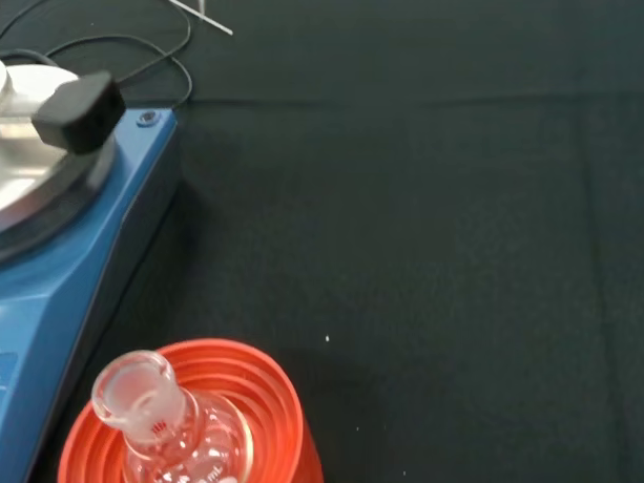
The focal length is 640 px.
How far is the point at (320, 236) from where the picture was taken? around 14.9 inches
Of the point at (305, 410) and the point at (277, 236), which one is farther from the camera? the point at (277, 236)
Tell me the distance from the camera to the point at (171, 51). around 21.9 inches
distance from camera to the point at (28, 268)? around 12.3 inches
